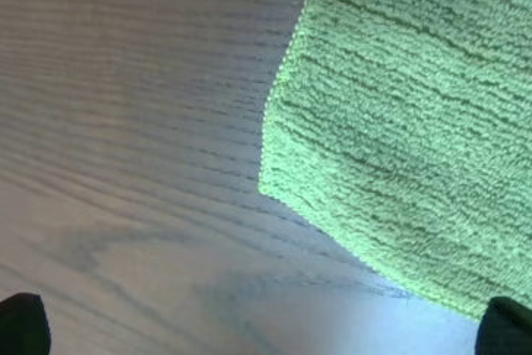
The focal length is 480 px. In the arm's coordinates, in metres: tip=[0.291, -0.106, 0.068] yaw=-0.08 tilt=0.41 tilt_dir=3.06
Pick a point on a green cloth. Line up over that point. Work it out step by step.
Green cloth: pixel (493, 120)
Spot straight below the gripper: (349, 160)
Offset right in the image ≈ 0.040 m
Offset up in the image ≈ 0.022 m
Image right, in the arm's axes = (cos(yaw), sin(yaw)) = (cos(-0.08), sin(-0.08)) = (0.997, -0.080)
Image up, in the arm's axes = (-sin(yaw), cos(yaw)) = (0.080, 0.997)
Move = offset right × image right + offset up × image up = 0.040 × (0.997, -0.080) + 0.022 × (0.080, 0.997) = (0.042, 0.019) m
New position = tip + move = (0.291, -0.106) + (0.042, 0.019) = (0.333, -0.087) m
Length of the move = √(0.042² + 0.019²) = 0.046 m
Already lined up (within 0.02 m)? 0.046 ≥ 0.02, so no
